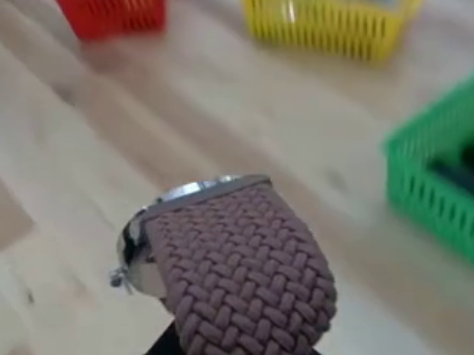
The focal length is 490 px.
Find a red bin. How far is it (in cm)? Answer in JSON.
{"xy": [107, 11], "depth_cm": 46.0}
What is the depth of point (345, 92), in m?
0.391
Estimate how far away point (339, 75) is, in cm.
40.4
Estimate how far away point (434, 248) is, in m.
0.304
